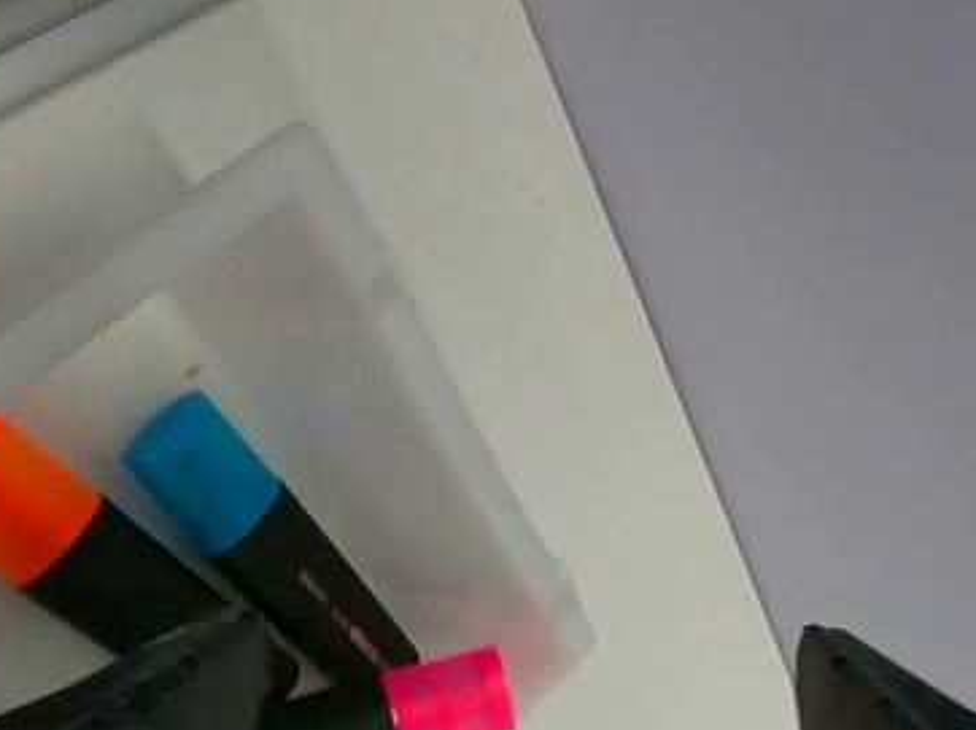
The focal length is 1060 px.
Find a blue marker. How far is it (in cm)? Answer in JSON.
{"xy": [246, 521], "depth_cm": 26.1}
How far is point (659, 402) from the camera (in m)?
0.394
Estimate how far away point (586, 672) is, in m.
0.385
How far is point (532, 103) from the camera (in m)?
0.334
